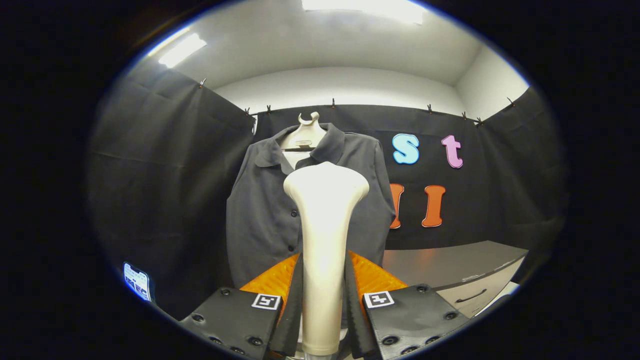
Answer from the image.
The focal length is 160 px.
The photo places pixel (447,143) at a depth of 103 cm.
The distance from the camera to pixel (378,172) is 38 cm.
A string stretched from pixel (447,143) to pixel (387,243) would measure 103 cm.
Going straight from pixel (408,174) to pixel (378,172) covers 82 cm.
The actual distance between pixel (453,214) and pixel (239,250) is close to 132 cm.
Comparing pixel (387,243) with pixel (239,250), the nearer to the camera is pixel (239,250).
